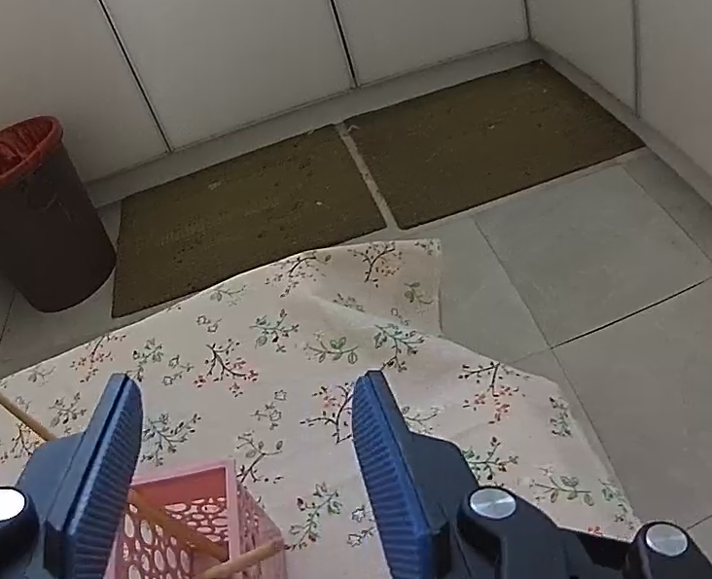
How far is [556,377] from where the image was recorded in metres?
0.724

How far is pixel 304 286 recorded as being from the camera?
523 mm

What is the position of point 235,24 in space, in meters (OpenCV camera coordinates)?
(-0.212, -0.491, 1.022)

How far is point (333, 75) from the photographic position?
114.9cm

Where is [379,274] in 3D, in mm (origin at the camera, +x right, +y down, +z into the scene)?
(23, -14, 590)

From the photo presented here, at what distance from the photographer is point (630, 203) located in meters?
0.901

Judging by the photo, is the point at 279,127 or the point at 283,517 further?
the point at 279,127

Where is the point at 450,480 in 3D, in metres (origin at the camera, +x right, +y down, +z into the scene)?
(0.016, 0.030, 0.092)

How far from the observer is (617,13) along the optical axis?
82.6 centimetres

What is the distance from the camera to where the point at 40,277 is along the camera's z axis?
963 millimetres

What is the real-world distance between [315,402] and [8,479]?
281 millimetres

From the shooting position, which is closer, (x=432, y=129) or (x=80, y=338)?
(x=80, y=338)

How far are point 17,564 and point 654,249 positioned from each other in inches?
35.72

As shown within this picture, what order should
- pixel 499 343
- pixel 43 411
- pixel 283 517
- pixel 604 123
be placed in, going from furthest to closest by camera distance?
pixel 604 123 → pixel 499 343 → pixel 43 411 → pixel 283 517

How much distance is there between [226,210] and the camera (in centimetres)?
111.7

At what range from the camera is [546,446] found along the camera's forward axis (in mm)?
387

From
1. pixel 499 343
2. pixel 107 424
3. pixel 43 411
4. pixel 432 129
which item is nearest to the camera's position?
pixel 107 424

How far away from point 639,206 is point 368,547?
0.750m

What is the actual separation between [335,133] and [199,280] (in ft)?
1.470

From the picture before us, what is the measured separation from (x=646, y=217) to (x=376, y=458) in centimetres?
90.2

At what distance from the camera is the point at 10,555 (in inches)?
2.63

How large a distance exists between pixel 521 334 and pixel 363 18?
67.8cm

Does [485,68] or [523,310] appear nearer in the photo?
[523,310]
